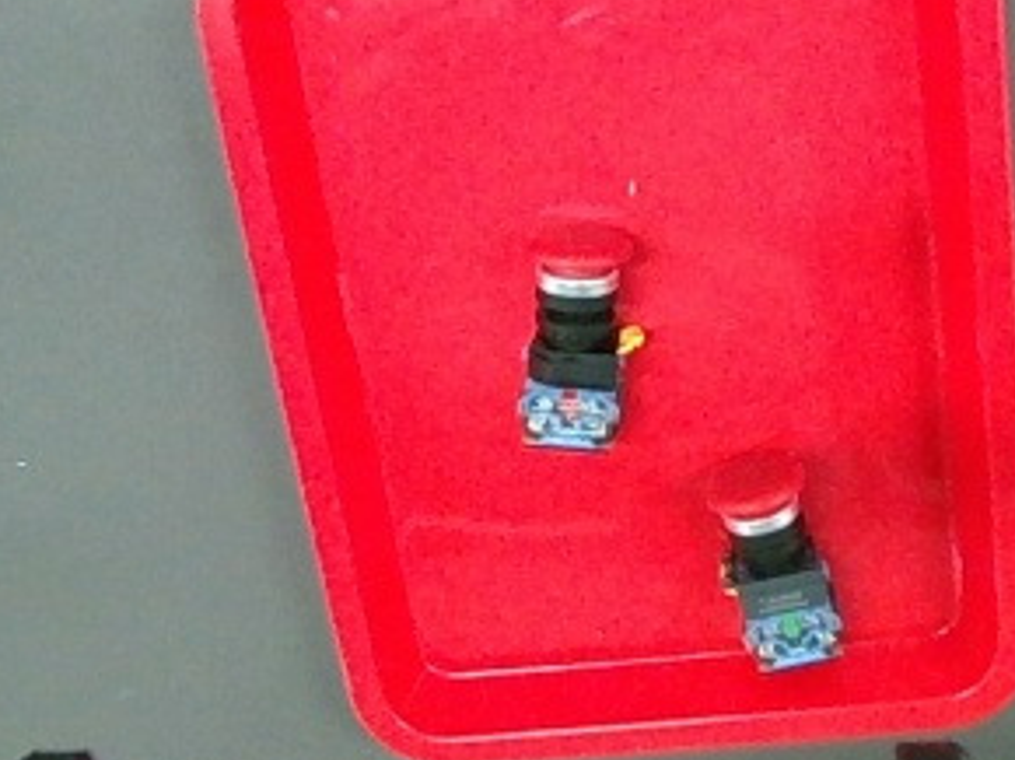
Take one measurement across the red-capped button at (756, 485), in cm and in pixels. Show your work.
True size ≈ 3.7 cm
Edges: (709, 499), (804, 473)
Apparent size = √((804 − 709)² + (499 − 473)²) = 98 px
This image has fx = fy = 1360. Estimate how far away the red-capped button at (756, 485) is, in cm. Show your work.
Distance from the camera = focal length × true size / apparent size = 1360 × 3.7 / 98 = 51.3 cm
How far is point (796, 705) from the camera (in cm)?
52.1
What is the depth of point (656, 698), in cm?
53.5
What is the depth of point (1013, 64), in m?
0.47
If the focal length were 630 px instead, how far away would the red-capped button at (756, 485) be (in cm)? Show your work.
Distance from the camera = focal length × true size / apparent size = 630 × 3.7 / 98 = 23.8 cm
